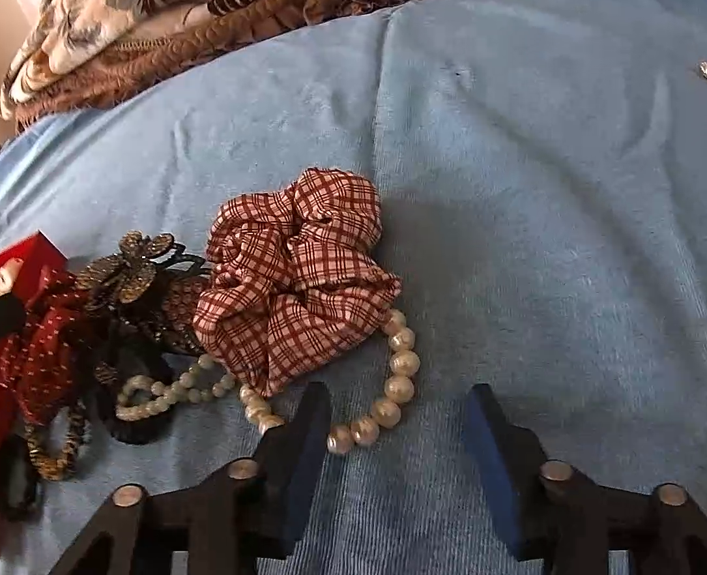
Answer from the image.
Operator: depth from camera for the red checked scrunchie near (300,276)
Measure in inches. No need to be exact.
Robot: Depth: 5 inches.
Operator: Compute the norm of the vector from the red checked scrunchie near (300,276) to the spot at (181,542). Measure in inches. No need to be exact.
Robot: The distance is about 4 inches.
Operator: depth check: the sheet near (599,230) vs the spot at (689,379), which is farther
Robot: the sheet near (599,230)
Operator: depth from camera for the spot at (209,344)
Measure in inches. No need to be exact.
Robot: It's roughly 5 inches from the lens.
